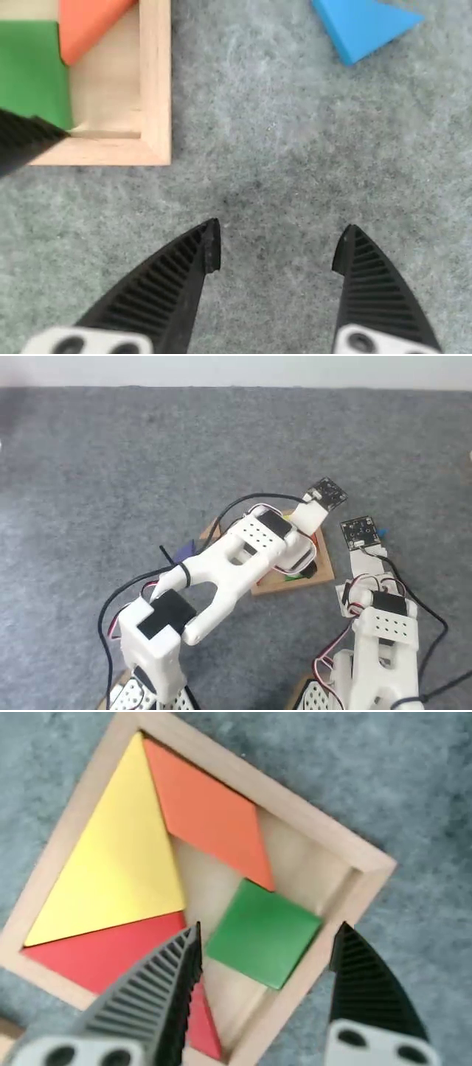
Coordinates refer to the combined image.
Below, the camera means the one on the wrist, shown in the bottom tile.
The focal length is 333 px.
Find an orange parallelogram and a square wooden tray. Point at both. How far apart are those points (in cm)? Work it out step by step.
Orange parallelogram: pixel (210, 815), depth ≈ 12.8 cm
Square wooden tray: pixel (369, 870), depth ≈ 13.2 cm
Difference across the image ≈ 6.6 cm
Depth difference = 13.2 - 12.8 = 0.4 cm
Straight-line distance = sqrt(difference across the image^2 + depth difference^2) = sqrt(6.6^2 + 0.4^2) = 6.6 cm
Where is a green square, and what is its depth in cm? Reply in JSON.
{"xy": [262, 934], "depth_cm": 13.5}
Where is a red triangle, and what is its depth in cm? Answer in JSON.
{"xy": [97, 951], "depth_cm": 13.8}
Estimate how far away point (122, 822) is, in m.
0.13
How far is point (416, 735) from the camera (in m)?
0.13
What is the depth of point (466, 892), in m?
0.14
